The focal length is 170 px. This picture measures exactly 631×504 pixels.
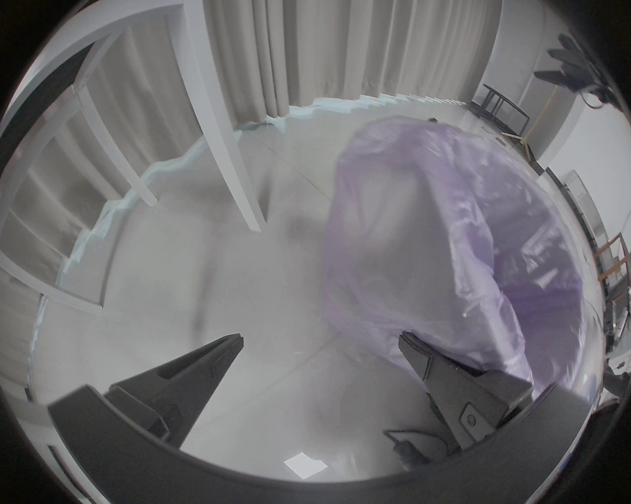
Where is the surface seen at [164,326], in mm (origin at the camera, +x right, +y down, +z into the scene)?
(-290, 142, 245)

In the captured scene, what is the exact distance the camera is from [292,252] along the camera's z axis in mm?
321

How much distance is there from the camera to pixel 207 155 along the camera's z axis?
1.544 feet

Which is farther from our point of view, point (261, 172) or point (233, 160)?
point (261, 172)

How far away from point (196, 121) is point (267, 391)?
0.800 meters

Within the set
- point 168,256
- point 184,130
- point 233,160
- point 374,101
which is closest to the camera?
point 233,160

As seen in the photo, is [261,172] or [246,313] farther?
[261,172]

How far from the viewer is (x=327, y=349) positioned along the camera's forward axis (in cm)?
24.5

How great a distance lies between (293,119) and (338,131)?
0.670 ft

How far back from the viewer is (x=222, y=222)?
1.143ft

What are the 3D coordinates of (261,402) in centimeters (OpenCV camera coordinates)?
(-8.2, 22.5, 20.0)

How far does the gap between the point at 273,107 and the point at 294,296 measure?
2.104 feet

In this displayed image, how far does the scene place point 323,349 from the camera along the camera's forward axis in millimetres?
246

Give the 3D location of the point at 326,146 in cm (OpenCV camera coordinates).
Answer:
(3.2, -33.3, 48.4)

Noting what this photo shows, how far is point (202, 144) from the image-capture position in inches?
19.89

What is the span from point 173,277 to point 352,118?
831mm

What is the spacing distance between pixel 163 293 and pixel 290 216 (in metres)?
0.318

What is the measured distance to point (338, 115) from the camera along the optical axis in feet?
2.018

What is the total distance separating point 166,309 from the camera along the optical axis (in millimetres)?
260

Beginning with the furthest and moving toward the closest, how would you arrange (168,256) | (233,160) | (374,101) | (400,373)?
(374,101), (168,256), (400,373), (233,160)

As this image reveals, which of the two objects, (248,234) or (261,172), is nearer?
(248,234)

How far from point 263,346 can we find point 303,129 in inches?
26.30

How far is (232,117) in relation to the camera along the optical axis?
0.482 metres
